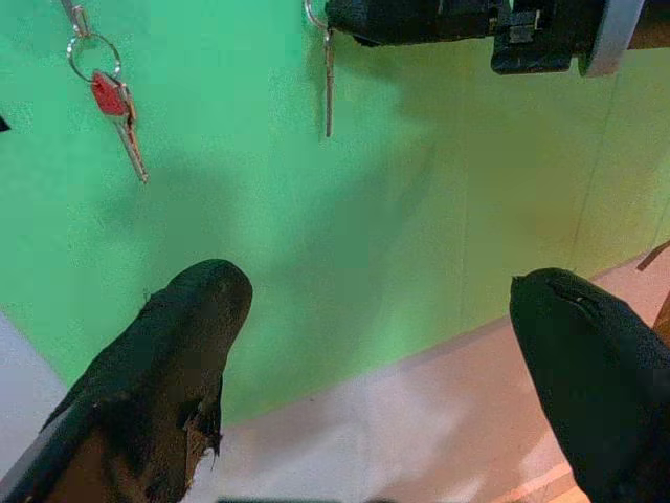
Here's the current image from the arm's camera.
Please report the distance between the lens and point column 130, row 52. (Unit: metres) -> 0.180 m
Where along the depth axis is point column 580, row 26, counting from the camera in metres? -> 0.140 m
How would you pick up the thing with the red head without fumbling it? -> Close the fingers gently on the flat sides of its red head, then lift it slowly.
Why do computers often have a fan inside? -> The fan moves air over hot parts such as the processor to keep them from overheating.
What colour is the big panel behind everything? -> Mostly green, more yellowish to the right
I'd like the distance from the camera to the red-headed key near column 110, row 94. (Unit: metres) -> 0.186 m
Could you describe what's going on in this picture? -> Two dark, worn gripper fingers reach in from the bottom corners toward a green surface. A key with a red head hangs from a ring at the upper left, and another thin metal piece hangs from a ring near the top middle. Some black equipment is visible at the upper right, and a pale surface runs along the bottom.
